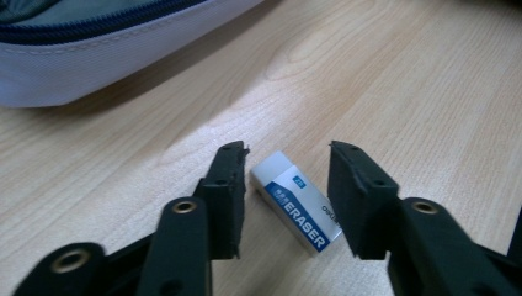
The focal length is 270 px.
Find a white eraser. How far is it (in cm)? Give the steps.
Location: (291, 194)
Edge pixels: (263, 161), (331, 241)
Size in pixels = √((331 - 263)² + (241 - 161)²) = 105 px
Actual size ≈ 4.2 cm
Distance = focal length × actual size / size in pixels = 270 × 4.2 / 105 = 10.8 cm
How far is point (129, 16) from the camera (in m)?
0.10
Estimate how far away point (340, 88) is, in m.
0.16
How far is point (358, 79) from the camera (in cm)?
16.1
